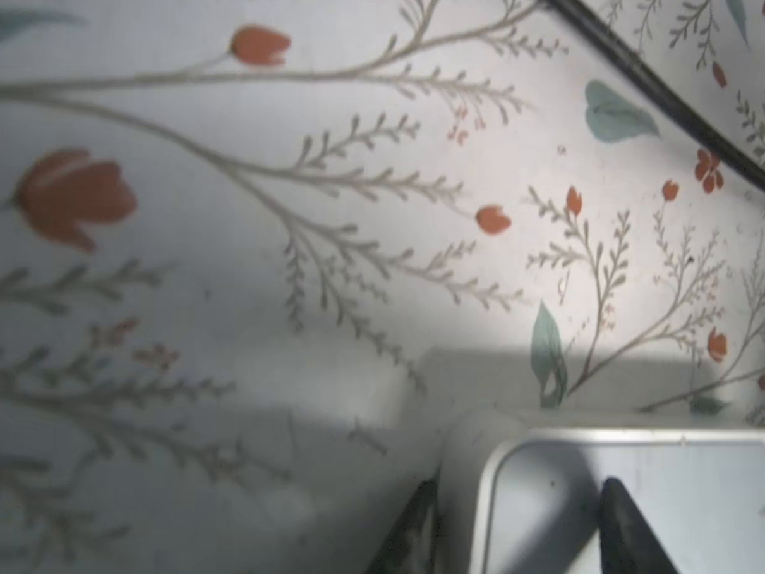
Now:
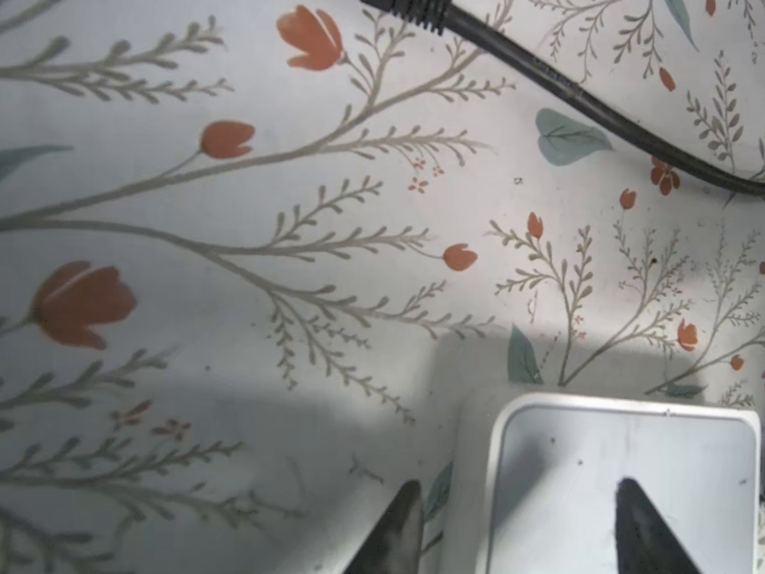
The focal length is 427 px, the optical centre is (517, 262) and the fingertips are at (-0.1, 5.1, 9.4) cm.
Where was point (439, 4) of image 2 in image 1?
out of view
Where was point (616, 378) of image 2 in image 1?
[642, 378]
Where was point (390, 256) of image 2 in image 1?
[420, 206]
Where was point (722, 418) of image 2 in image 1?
[743, 442]
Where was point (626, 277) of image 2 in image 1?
[662, 273]
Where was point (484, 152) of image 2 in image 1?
[530, 113]
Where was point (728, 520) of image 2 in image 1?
[744, 555]
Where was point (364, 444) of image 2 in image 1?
[370, 408]
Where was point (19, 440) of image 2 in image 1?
out of view
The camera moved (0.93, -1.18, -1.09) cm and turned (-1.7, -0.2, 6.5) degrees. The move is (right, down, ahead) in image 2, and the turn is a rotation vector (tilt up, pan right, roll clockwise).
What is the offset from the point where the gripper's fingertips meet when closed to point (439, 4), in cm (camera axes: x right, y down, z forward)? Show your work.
Match in image 1: out of view, so can't triangulate
Depth: about 11.2 cm
Right of the camera: about -2.1 cm
Down from the camera: about -6.3 cm
Offset = (right, down, depth) - fingertips = (-2.1, -6.3, 11.2) - (-0.1, 5.1, 9.4) = (-2.0, -11.4, 1.8) cm
Would closing now pinch that exact spot? no
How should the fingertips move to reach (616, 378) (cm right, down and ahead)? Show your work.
Match in image 1: (642, 378)
Lens distortion: small
With the camera's turn undone = (642, 378) rotated by (1.7, 0.2, -6.5) degrees = (654, 350)
Disparity in x = 654 - 616 = 38 px
Pixels from centre = 654 - 517 = 137 px
Depth = (focal length * move right - pixels from centre * move ahead) / disparity = (427 * 0.93 - 137 * (-1.09)) / 38 = (397.11 - (-149.33)) / 38 = 546.44 / 38 = 14.4 cm
Right of the camera: about 3.4 cm
Down from the camera: about 3.7 cm
Offset = (right, down, depth) - fingertips = (3.4, 3.7, 14.4) - (-0.1, 5.1, 9.4) = (3.5, -1.4, 5.0) cm
Would closing now pinch that exact spot? no
